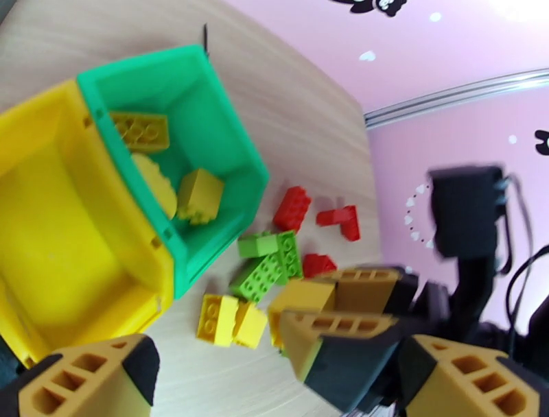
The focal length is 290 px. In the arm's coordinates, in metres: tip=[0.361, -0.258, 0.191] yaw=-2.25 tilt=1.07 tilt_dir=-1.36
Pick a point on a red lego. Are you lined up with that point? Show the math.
Red lego: pixel (288, 217)
Going straight down, the gripper lands at: (132, 316)
Gap right in the image ≈ 0.200 m
Gap up in the image ≈ 0.117 m
Image right, in the arm's axes = (cos(yaw), sin(yaw)) = (cos(-2.25), sin(-2.25)) = (-0.628, -0.778)
Image up, in the arm's axes = (-sin(yaw), cos(yaw)) = (0.778, -0.628)
Move = gap right × image right + gap up × image up = 0.200 × (-0.628, -0.778) + 0.117 × (0.778, -0.628) = (-0.035, -0.229) m
Goal = tip + move = (0.361, -0.258) + (-0.035, -0.229) = (0.326, -0.487) m
Distance to move = √((-0.035)² + (-0.229)²) = 0.232 m
Lined up (within 0.02 m)? 0.232 ≥ 0.02, so no
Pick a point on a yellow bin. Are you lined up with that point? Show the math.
Yellow bin: pixel (86, 267)
Going straight down, the gripper lands at: (132, 316)
Gap right in the image ≈ -0.029 m
Gap up in the image ≈ 0.032 m
Image right, in the arm's axes = (cos(yaw), sin(yaw)) = (cos(-2.25), sin(-2.25)) = (-0.628, -0.778)
Image up, in the arm's axes = (-sin(yaw), cos(yaw)) = (0.778, -0.628)
Move = gap right × image right + gap up × image up = -0.029 × (-0.628, -0.778) + 0.032 × (0.778, -0.628) = (0.043, 0.002) m
Goal = tip + move = (0.361, -0.258) + (0.043, 0.002) = (0.404, -0.256) m
Distance to move = √(0.043² + 0.002²) = 0.043 m
Lined up (within 0.02 m)? 0.043 ≥ 0.02, so no
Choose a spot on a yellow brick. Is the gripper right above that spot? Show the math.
Yellow brick: pixel (216, 324)
Going straight down, the gripper lands at: (132, 316)
Gap right in the image ≈ 0.088 m
Gap up in the image ≈ -0.009 m
Image right, in the arm's axes = (cos(yaw), sin(yaw)) = (cos(-2.25), sin(-2.25)) = (-0.628, -0.778)
Image up, in the arm's axes = (-sin(yaw), cos(yaw)) = (0.778, -0.628)
Move = gap right × image right + gap up × image up = 0.088 × (-0.628, -0.778) + (-0.009) × (0.778, -0.628) = (-0.062, -0.063) m
Goal = tip + move = (0.361, -0.258) + (-0.062, -0.063) = (0.299, -0.321) m
Distance to move = √((-0.062)² + (-0.063)²) = 0.088 m
Lined up (within 0.02 m)? 0.088 ≥ 0.02, so no
